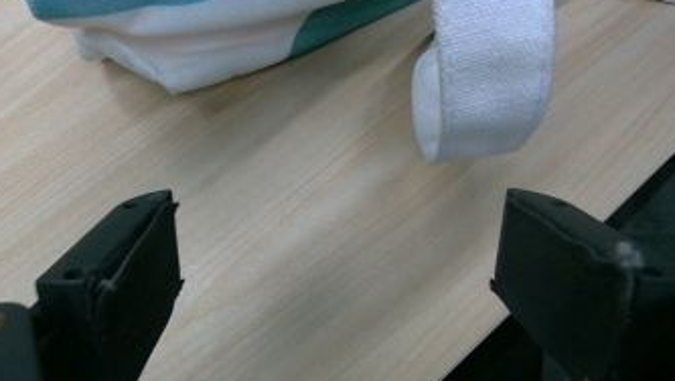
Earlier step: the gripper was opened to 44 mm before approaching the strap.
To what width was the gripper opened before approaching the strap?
44 mm
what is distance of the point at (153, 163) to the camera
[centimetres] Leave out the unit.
17.2
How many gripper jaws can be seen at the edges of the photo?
There are two gripper jaws.
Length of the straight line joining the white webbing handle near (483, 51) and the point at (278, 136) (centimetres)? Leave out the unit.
10.0
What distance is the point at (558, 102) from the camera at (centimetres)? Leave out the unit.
17.9
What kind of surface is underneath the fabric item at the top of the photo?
A light wood-grain surface
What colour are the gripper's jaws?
Black
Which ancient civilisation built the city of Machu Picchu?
Machu Picchu was built by the Inca civilisation.
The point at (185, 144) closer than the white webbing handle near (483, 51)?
No.
